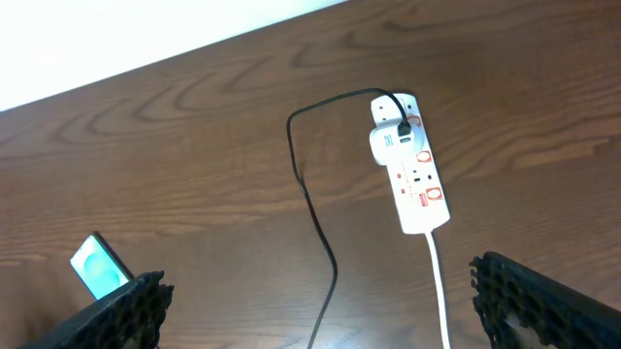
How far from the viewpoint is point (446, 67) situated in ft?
1.599

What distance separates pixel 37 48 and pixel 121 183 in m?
0.277

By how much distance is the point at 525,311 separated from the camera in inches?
2.63

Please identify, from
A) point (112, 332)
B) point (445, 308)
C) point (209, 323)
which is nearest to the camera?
point (112, 332)

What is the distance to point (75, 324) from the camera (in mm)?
64

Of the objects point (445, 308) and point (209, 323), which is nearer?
point (445, 308)

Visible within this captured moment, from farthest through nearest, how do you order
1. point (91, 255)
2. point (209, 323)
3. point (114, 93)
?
point (114, 93), point (91, 255), point (209, 323)

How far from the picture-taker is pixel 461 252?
1.400ft

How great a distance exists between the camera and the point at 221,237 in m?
0.516

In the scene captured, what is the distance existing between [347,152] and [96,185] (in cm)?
48.3

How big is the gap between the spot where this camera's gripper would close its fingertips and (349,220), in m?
0.384

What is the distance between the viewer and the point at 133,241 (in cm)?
55.5

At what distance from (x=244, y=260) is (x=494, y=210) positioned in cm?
37.4

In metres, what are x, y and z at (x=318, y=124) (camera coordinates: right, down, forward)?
(0.018, -0.079, 0.518)

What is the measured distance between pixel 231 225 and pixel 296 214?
4.40 inches

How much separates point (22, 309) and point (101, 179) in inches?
10.84

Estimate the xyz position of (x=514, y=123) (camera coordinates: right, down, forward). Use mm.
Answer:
(296, -70, 446)

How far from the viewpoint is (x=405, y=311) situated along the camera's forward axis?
1.405ft

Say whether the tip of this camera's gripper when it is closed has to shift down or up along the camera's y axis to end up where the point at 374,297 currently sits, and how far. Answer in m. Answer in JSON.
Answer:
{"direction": "down", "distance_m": 0.140}

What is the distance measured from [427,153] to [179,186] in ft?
1.356

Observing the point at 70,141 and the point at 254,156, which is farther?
the point at 70,141

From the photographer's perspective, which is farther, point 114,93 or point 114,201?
point 114,93

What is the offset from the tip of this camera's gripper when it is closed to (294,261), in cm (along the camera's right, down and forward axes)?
(-2.0, 10.0, 38.4)

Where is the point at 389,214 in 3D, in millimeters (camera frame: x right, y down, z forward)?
(120, 61, 460)

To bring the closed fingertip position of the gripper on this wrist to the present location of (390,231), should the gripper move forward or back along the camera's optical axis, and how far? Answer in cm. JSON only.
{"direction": "forward", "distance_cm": 36.1}

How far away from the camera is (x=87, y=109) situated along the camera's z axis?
648 millimetres

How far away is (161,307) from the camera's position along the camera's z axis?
0.092m
